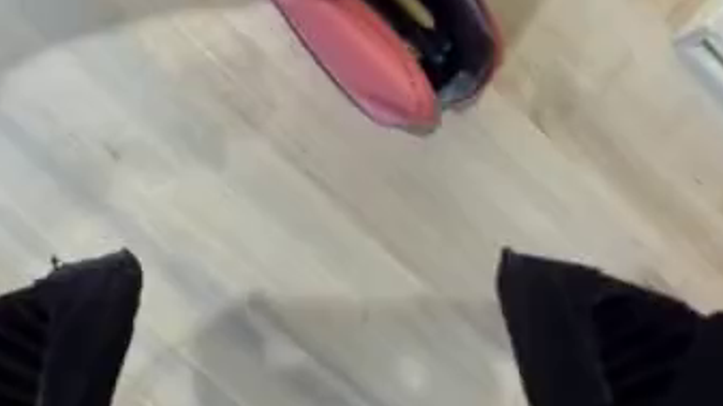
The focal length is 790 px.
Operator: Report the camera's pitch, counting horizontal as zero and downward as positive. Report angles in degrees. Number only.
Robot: 80
